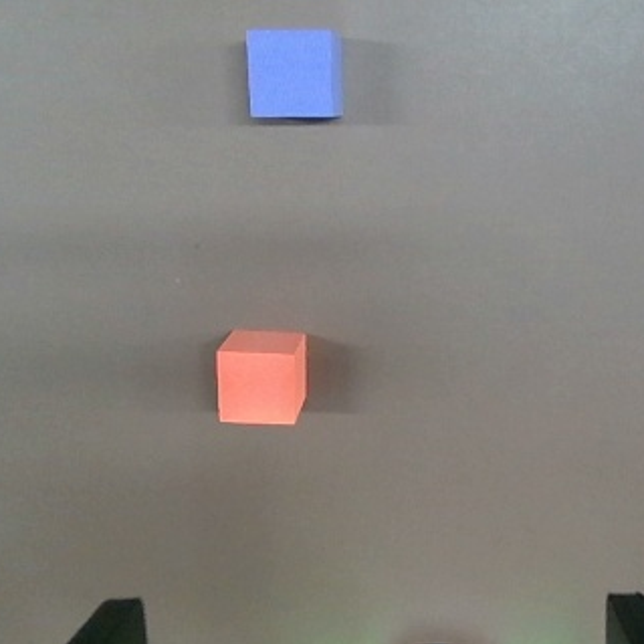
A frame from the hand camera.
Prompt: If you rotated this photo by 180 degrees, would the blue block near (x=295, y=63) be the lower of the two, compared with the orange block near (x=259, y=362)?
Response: yes

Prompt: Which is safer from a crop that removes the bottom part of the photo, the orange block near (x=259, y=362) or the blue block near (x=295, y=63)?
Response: the blue block

